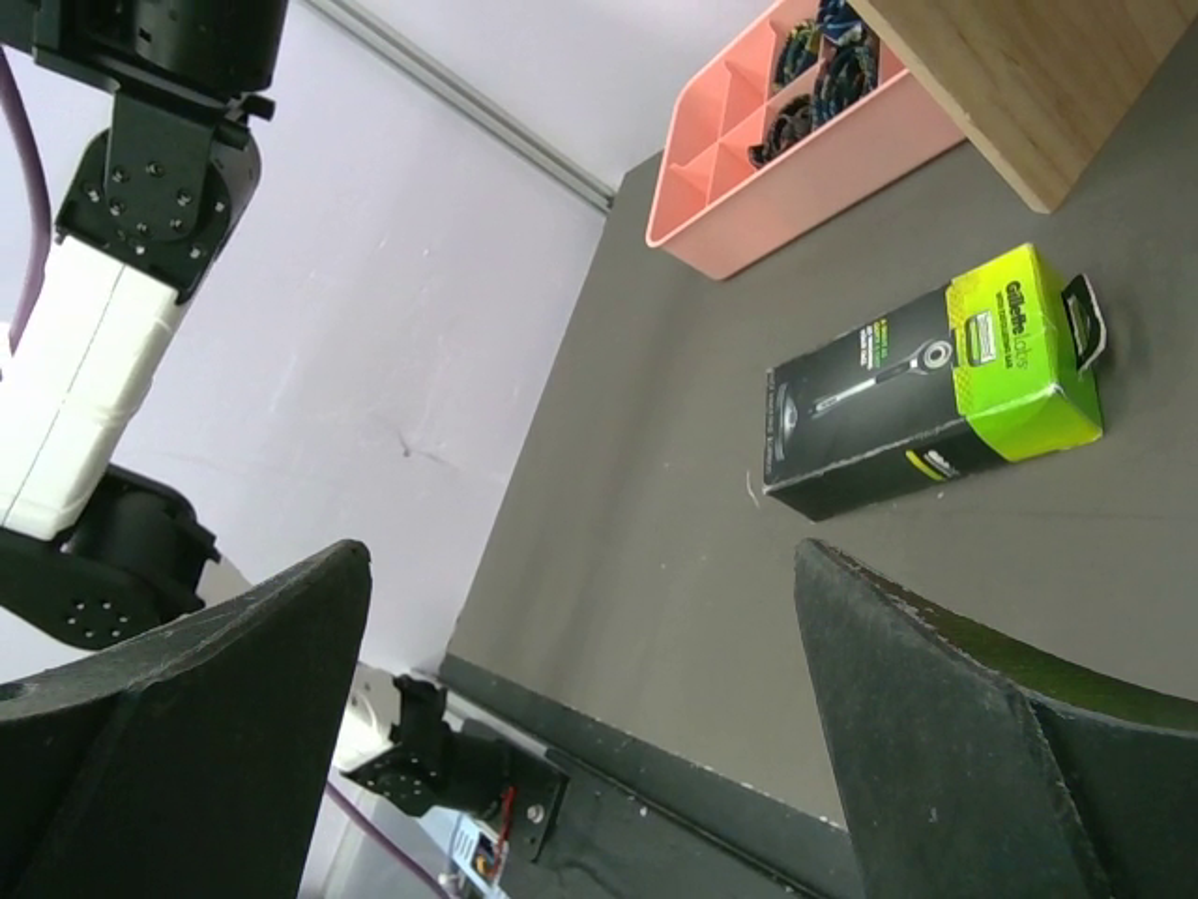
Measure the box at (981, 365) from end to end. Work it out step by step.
Real span ≈ 19.7 cm
Endpoints: (766, 427), (1105, 330)
Span in the image = sqrt((1105 - 766)^2 + (427 - 330)^2) = 353 px
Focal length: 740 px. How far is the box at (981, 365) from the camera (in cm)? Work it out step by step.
Distance from the camera = focal length * real span / span in the image = 740 * 19.7 / 353 = 41.3 cm
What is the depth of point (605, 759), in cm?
57.5
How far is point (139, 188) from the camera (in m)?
0.302
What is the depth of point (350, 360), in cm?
92.1
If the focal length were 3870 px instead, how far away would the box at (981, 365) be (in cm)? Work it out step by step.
Distance from the camera = focal length * real span / span in the image = 3870 * 19.7 / 353 = 216.0 cm
